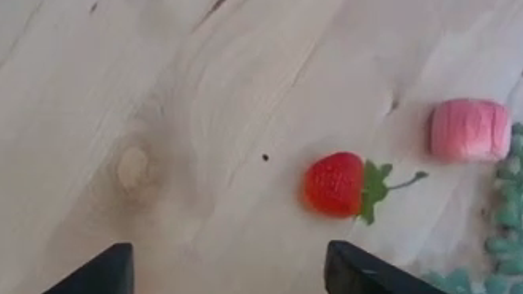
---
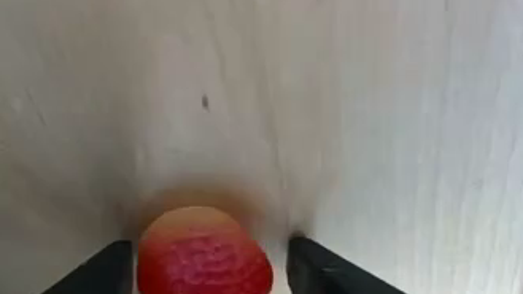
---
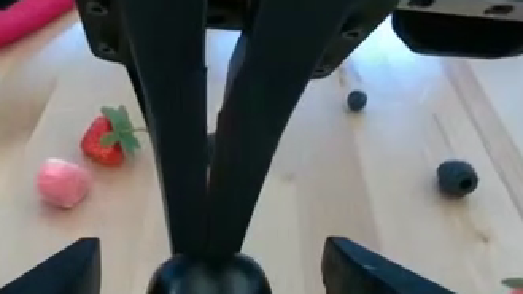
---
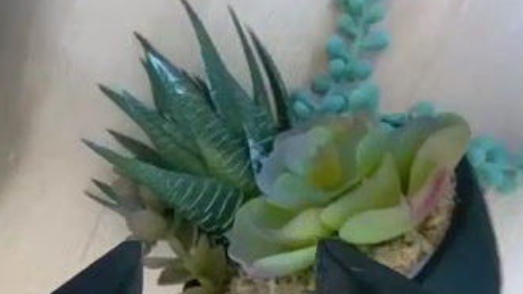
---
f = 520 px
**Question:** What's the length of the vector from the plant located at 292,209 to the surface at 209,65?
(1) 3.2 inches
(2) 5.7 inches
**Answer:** 1

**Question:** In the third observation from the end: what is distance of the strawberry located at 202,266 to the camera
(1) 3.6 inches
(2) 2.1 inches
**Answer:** 1

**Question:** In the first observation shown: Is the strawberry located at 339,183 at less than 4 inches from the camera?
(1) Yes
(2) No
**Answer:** 2

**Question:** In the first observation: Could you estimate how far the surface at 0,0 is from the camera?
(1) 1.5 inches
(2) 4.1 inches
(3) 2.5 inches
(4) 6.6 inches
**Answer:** 4

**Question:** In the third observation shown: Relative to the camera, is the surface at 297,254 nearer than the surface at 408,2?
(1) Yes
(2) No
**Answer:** 2

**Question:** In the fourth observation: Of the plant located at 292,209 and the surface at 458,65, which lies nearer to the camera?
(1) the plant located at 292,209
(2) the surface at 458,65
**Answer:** 1

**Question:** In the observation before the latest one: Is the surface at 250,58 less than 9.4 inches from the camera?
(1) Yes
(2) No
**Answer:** 1

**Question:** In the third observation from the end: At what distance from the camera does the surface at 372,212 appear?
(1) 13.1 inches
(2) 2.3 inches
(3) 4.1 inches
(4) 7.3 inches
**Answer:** 3

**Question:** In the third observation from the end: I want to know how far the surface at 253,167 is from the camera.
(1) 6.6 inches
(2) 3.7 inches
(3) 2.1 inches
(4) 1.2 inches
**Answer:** 2

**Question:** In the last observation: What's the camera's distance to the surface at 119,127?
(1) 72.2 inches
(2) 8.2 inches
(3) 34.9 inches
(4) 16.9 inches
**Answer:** 2

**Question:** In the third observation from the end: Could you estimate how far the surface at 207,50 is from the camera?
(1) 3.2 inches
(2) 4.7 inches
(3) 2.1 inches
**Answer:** 1

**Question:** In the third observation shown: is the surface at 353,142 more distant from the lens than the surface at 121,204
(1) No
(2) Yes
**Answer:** 2

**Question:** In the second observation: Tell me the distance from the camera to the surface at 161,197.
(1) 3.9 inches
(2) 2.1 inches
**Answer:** 1

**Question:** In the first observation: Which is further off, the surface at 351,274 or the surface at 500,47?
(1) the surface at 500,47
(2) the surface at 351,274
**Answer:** 1

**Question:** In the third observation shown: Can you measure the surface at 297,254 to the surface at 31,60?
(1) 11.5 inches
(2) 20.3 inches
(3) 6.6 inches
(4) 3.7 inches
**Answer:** 1

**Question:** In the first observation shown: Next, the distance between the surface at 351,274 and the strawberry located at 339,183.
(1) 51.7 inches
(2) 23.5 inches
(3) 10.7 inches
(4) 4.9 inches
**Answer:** 4

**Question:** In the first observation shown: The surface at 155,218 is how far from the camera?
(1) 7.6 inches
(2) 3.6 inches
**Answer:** 1

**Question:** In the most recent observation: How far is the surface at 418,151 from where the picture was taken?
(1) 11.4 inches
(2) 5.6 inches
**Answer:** 2

